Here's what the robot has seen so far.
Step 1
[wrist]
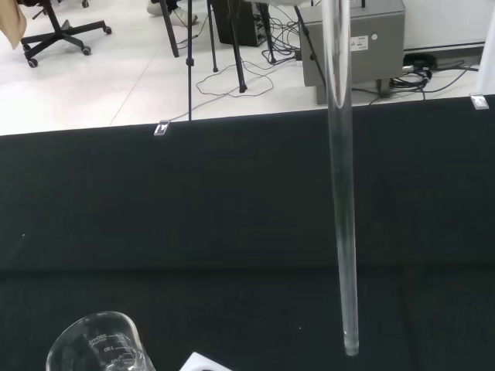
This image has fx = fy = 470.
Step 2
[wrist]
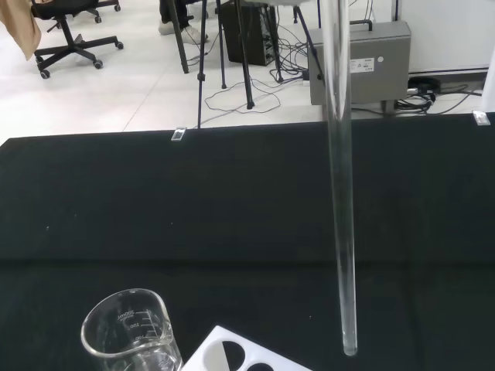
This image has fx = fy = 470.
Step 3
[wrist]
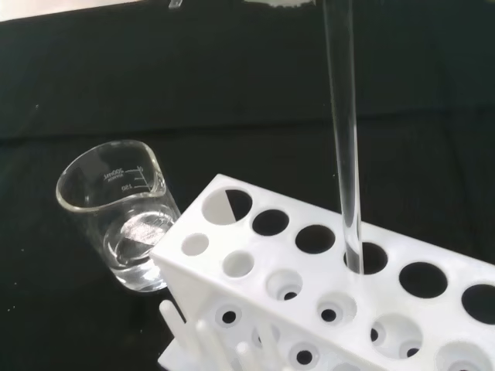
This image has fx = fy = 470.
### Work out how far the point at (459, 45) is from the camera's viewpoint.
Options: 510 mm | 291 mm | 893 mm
510 mm

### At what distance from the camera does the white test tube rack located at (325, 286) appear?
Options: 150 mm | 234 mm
234 mm

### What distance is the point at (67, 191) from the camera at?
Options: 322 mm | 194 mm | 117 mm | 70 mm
322 mm

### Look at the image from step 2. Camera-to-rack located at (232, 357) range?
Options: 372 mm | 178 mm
372 mm

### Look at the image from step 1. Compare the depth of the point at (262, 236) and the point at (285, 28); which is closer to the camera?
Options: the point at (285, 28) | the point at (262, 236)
the point at (262, 236)

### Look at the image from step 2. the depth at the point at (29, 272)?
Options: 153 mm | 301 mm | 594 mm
594 mm

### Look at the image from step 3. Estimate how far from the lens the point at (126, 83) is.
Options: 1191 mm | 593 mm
593 mm

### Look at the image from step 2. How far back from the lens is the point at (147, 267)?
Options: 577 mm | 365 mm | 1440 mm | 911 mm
577 mm

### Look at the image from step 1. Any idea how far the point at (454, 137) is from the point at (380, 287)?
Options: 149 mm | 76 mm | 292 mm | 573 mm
292 mm

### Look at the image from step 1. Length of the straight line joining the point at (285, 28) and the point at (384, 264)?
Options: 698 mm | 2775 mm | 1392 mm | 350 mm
2775 mm

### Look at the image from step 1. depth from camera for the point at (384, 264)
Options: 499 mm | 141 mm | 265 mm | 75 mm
499 mm

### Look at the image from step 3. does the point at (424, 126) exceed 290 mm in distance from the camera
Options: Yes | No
Yes

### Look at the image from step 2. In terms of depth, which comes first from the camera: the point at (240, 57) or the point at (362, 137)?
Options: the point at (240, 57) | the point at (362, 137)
the point at (362, 137)

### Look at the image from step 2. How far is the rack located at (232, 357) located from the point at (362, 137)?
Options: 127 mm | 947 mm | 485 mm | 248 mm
485 mm

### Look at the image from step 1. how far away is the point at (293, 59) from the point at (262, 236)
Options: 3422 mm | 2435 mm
2435 mm

